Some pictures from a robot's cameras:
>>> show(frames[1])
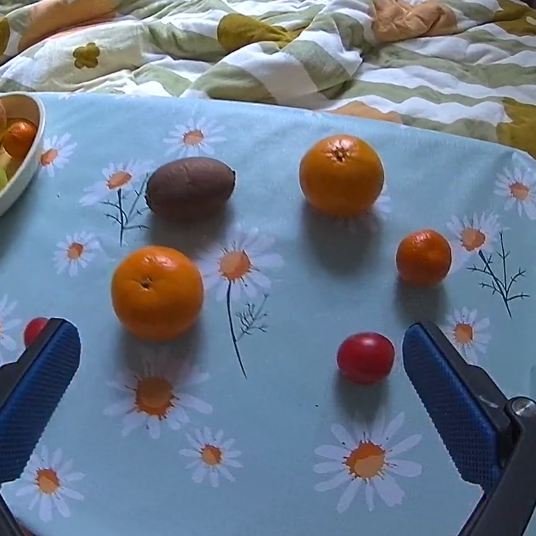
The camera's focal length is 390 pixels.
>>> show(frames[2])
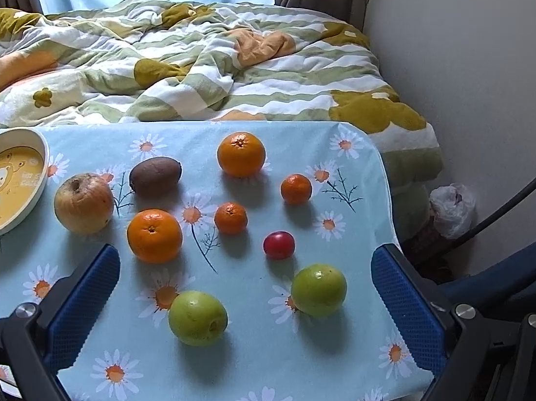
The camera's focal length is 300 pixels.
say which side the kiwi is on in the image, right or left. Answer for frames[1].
left
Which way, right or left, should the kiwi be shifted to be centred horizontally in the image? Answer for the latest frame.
right
